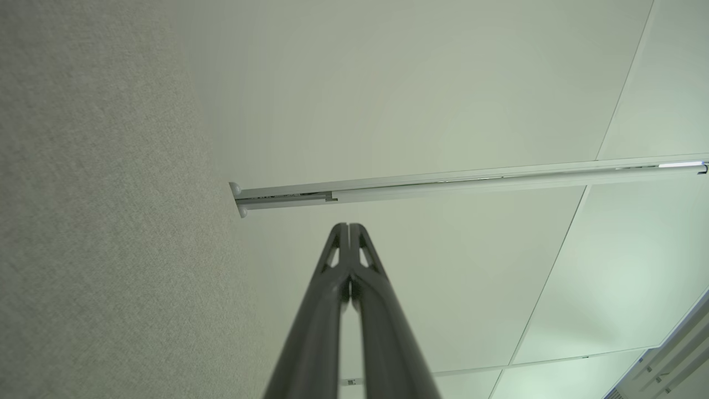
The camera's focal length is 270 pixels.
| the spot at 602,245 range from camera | 98 cm |
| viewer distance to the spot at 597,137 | 75 cm |
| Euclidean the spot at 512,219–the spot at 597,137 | 32 cm |
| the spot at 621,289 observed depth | 112 cm |
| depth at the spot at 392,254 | 91 cm |
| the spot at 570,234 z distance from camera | 94 cm |
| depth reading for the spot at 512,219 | 87 cm |
